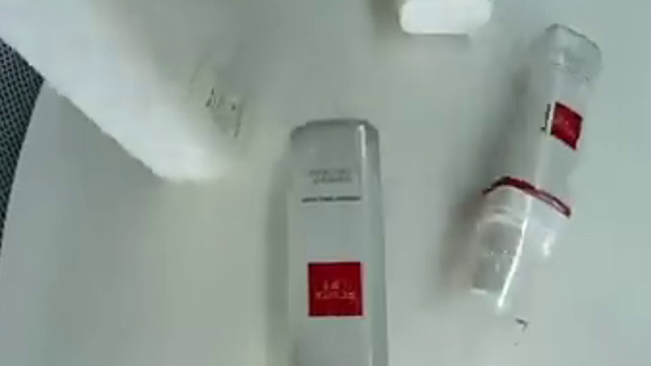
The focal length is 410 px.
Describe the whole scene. A few pale items lie on a white surface. One is a whitish box-like or bottle-like item with a red square on its front, and to its right is a clear container with a red band and a red label. A blurry white object reaches in from the upper left, and part of another white item shows at the top edge.
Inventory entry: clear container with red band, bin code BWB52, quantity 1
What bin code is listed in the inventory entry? The bin code listed is BWB52.
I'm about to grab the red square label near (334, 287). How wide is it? About 1.4 cm
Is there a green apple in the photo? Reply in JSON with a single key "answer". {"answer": "no"}
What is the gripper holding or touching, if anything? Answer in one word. Nothing
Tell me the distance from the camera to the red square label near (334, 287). About 10.5 cm
